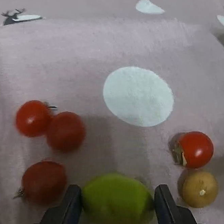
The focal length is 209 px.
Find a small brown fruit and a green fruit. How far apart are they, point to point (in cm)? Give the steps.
Small brown fruit: pixel (200, 188), depth: about 13.2 cm
Green fruit: pixel (117, 202), depth: about 10.1 cm
Offset across the image: about 5.6 cm
Depth offset = 13.2 - 10.1 = 3.1 cm
Distance = sqrt(offset across the image^2 + depth offset^2) = sqrt(5.6^2 + 3.1^2) = 6.4 cm
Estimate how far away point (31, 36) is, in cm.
18.1
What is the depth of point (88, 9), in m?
0.26
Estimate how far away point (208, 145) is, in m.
0.15
